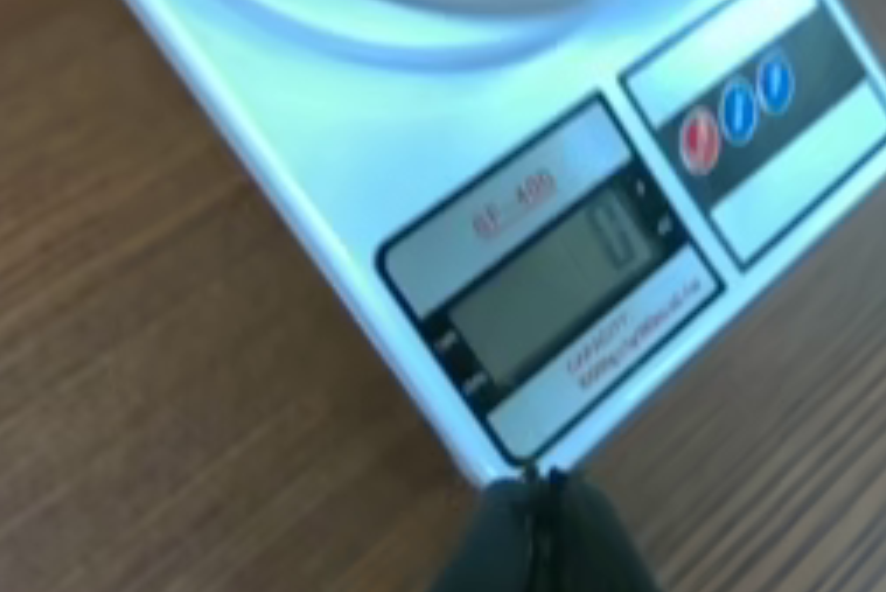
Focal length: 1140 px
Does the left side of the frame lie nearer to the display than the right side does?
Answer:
no
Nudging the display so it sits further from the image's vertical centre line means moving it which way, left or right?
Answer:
right
